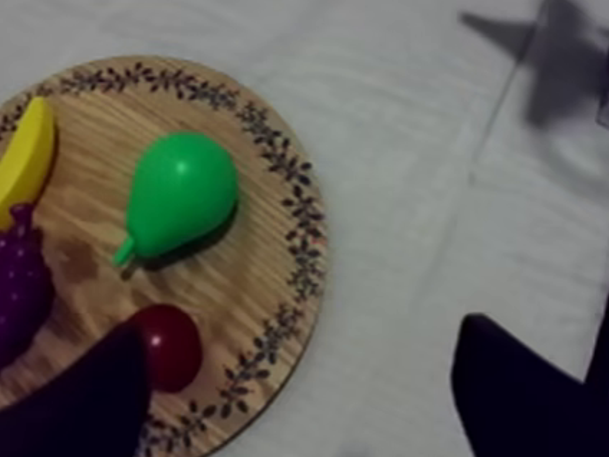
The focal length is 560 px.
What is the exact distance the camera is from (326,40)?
0.46 m

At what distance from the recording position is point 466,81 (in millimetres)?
437

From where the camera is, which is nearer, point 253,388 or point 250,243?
point 253,388

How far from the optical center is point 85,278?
37.3 cm

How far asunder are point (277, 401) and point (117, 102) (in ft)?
0.88

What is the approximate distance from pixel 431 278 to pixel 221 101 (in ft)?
0.68

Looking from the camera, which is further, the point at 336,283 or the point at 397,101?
the point at 397,101

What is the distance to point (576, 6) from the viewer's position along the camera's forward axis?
476 millimetres

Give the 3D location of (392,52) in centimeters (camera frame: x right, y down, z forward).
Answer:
(7.5, -14.9, 45.0)

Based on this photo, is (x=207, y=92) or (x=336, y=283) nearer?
(x=336, y=283)

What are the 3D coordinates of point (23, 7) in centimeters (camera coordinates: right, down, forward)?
(-29.2, -22.9, 49.2)

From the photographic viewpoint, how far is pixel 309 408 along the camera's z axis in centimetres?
33.5

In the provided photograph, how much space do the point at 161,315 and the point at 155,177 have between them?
0.278 ft

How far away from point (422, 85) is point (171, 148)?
21.4cm

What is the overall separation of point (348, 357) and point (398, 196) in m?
0.12

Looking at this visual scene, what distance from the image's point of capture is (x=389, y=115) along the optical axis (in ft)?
1.39

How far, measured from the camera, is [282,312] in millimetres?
354

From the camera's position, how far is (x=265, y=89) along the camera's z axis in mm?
438

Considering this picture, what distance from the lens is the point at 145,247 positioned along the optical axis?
34.5 centimetres

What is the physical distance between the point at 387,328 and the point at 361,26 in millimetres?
265

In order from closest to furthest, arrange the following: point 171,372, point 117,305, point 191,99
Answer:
point 171,372 < point 117,305 < point 191,99

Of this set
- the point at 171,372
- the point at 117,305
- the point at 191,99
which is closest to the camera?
the point at 171,372

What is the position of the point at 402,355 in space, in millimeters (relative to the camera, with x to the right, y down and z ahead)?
(63, 82, 347)
